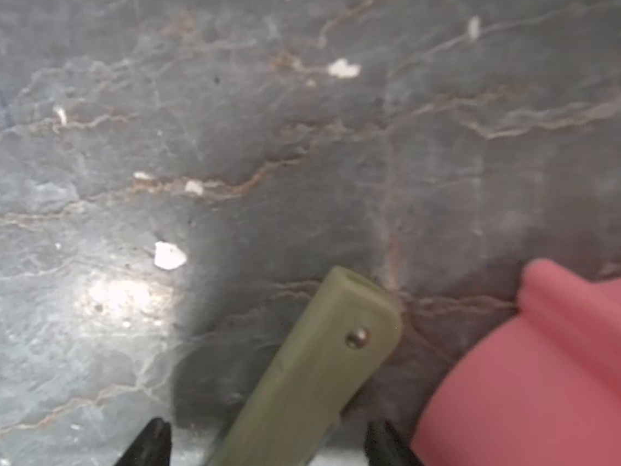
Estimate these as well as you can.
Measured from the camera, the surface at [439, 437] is 9.1 centimeters away.
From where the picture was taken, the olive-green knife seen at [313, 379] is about 8.8 centimeters away.
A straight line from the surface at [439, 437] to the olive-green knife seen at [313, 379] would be 3.2 centimeters long.
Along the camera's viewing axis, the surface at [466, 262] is 9.2 centimeters out.
